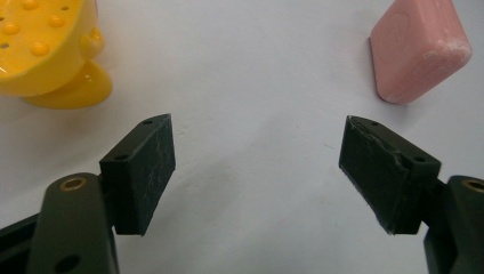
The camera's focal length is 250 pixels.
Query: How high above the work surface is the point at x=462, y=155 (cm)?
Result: 0.0 cm
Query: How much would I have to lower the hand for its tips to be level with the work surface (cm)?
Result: 4.3 cm
